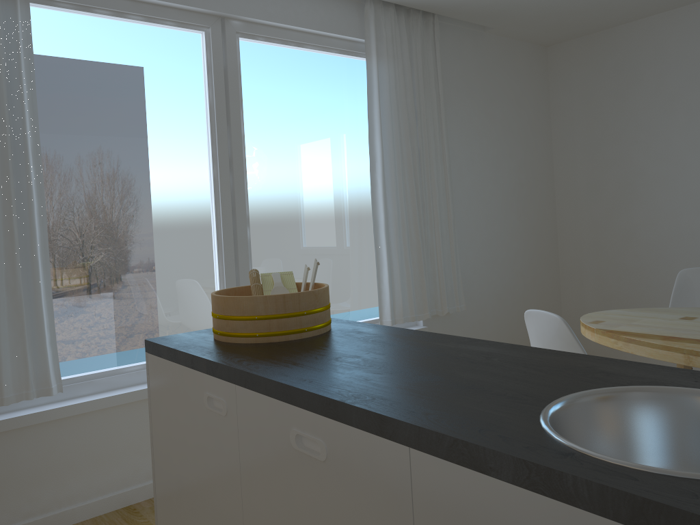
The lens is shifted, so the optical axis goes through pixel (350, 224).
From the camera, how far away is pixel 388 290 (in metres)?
3.85

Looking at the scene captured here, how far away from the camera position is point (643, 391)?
1101 millimetres

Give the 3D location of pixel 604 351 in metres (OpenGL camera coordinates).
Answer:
(2.08, -1.04, -4.95)

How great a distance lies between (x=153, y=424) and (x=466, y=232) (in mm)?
3029

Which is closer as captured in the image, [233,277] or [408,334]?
[408,334]

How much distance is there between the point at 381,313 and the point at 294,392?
2628 mm

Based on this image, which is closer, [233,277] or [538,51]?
[233,277]

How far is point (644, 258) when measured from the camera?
15.3 ft

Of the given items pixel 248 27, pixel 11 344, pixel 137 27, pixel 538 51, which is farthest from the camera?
pixel 538 51

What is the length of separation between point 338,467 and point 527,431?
0.40 metres

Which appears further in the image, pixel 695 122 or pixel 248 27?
pixel 695 122

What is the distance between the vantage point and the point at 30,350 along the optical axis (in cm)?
258

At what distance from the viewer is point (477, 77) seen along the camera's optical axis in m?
4.63

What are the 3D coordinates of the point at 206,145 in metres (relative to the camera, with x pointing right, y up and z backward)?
(-0.79, 0.43, -3.30)

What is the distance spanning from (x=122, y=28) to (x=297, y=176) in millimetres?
1244

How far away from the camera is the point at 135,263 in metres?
3.04

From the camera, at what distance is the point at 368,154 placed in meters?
4.03

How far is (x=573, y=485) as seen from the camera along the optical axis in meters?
0.76

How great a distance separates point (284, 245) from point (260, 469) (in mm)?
2256

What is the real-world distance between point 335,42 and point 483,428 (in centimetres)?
327

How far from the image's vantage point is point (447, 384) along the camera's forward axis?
1211 mm

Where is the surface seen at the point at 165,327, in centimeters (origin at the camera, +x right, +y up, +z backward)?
(-95, -53, -313)

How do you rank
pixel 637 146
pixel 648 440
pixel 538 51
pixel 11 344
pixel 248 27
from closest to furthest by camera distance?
1. pixel 648 440
2. pixel 11 344
3. pixel 248 27
4. pixel 637 146
5. pixel 538 51
